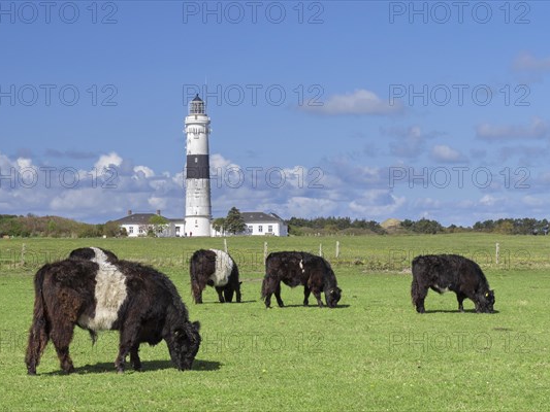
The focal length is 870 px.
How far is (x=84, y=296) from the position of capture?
46.9ft

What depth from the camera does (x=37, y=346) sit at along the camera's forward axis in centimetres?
1435

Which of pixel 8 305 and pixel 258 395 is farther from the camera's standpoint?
pixel 8 305

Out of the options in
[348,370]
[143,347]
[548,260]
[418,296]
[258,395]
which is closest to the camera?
[258,395]

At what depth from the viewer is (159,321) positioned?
48.9 ft

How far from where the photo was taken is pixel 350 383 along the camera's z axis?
538 inches

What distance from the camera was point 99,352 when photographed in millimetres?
17223

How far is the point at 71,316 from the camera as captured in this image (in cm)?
1424

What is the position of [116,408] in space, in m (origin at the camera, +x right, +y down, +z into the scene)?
(-2.14, 2.74, 11.80)

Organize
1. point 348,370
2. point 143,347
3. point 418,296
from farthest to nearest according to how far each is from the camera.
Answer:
point 418,296 > point 143,347 > point 348,370

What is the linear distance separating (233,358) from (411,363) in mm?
3260

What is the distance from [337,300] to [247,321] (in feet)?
15.4

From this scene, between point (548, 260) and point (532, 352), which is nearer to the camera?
point (532, 352)

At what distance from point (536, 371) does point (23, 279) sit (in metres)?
31.1

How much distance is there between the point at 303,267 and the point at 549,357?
1136 cm

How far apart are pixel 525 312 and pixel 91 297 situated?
15.3 metres

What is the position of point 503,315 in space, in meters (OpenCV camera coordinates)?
(6.48, 3.12, 24.72)

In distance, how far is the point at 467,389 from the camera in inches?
525

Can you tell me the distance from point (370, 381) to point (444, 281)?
12.1 meters

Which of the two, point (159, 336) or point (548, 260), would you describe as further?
point (548, 260)

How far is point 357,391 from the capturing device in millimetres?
13043

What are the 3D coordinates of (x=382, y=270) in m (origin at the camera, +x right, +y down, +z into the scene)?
(6.02, 3.62, 48.85)

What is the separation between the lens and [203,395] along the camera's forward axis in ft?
41.3
